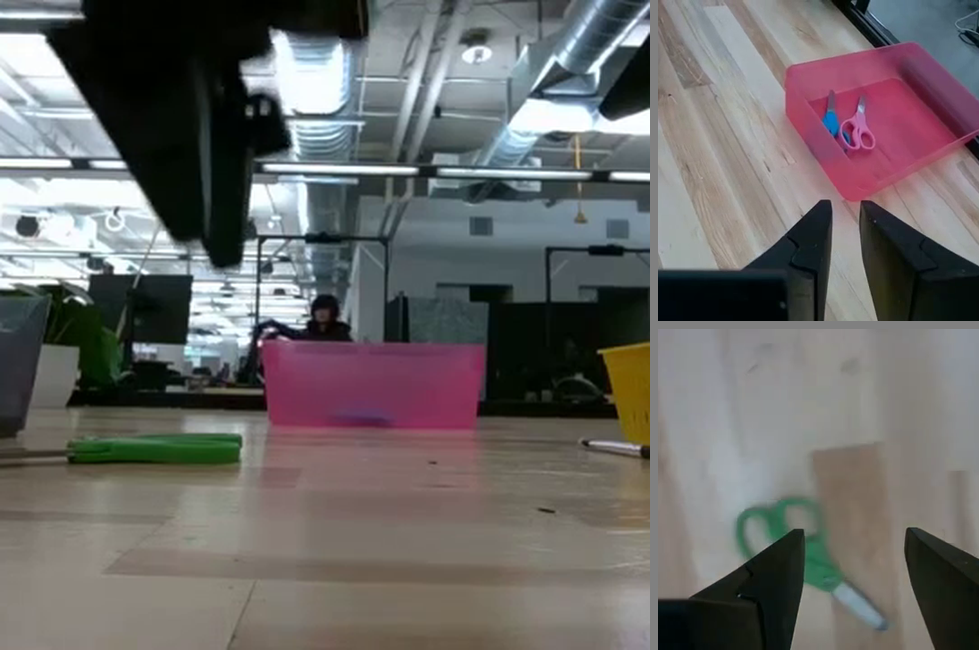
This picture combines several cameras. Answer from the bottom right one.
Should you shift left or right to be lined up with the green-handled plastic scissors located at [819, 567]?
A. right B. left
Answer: B.
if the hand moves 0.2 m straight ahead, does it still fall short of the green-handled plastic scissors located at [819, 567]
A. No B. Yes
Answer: A.
